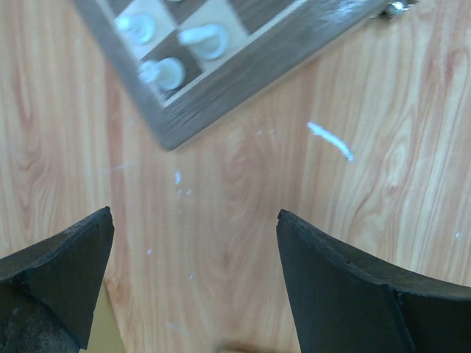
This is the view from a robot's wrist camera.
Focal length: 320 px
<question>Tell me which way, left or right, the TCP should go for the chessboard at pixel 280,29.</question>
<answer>Right</answer>
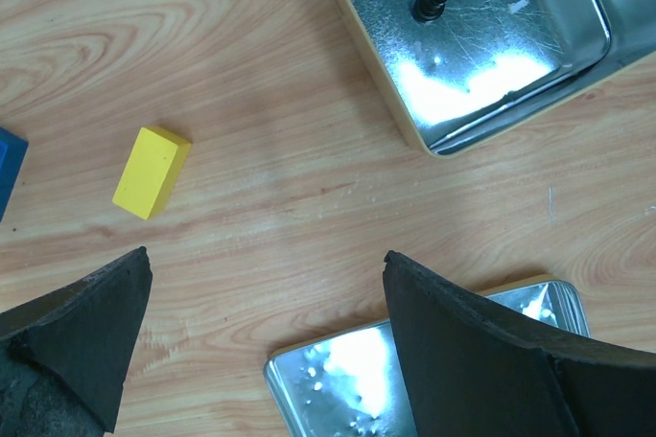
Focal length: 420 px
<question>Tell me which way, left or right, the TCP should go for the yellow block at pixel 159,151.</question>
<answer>Left</answer>
